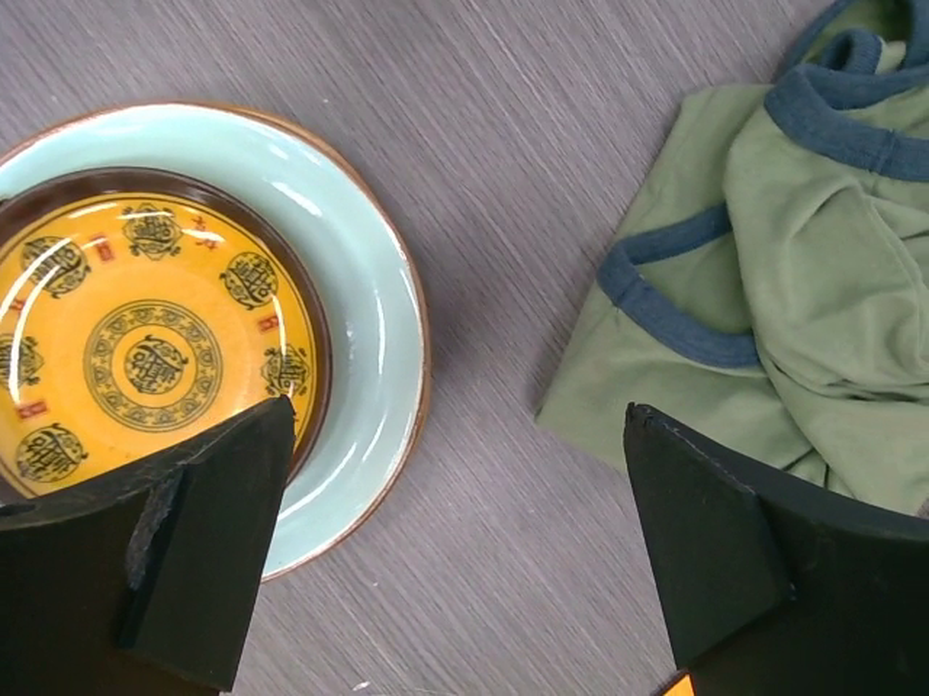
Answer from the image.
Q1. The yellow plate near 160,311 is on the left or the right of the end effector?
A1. Left.

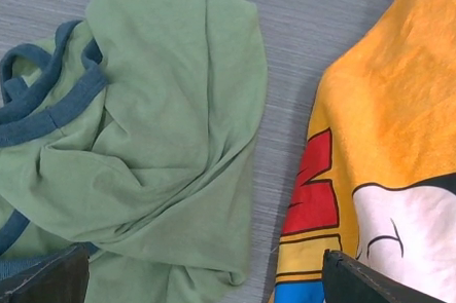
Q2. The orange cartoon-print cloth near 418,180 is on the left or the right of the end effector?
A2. Right.

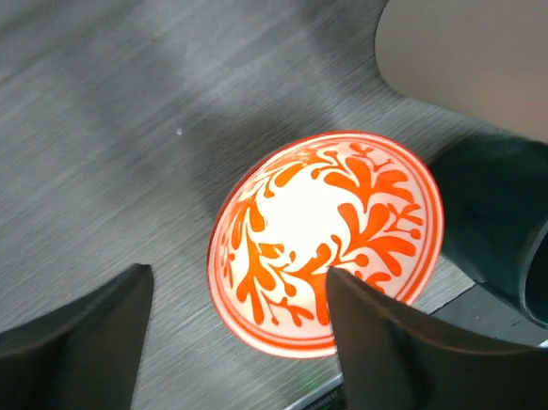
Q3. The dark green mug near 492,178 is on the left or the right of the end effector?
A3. Right.

